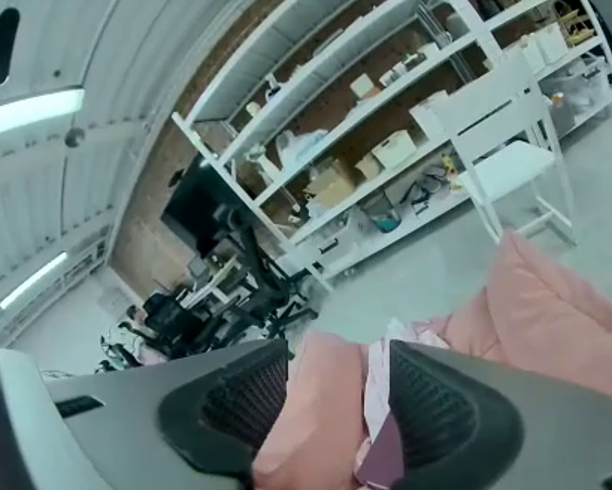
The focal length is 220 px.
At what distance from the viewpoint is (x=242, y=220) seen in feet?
5.74

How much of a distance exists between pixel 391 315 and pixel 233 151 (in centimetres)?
166.3

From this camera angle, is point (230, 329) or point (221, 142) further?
point (221, 142)

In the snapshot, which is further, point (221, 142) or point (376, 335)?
point (221, 142)

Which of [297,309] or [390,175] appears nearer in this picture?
[390,175]

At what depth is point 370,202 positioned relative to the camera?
1.72m

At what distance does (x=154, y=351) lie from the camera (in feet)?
8.33

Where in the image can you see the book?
[382,454]

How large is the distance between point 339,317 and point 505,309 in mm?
1503

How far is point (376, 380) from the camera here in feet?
1.54

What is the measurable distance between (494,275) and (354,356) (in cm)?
42.2

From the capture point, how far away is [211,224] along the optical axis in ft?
7.86

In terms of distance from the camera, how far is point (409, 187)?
1935 mm

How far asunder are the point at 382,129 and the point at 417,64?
77.0 cm

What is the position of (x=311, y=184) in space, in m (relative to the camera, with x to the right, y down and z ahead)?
(0.033, -0.442, 1.605)

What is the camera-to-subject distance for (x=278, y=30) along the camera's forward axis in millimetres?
1229

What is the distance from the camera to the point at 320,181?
159.0 cm

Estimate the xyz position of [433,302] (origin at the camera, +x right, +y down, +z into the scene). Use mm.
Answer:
(742, 354, 1180)
